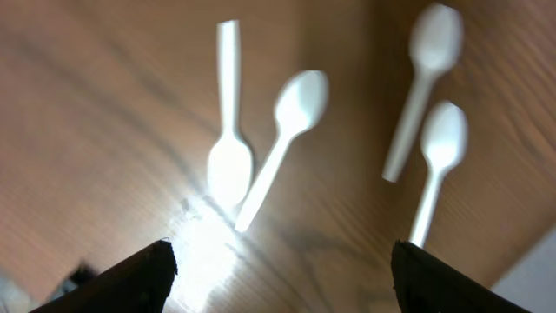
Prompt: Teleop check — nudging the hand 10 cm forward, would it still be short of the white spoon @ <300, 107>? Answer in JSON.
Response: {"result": true}

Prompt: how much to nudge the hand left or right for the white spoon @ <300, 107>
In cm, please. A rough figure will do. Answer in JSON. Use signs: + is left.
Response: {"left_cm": -2}

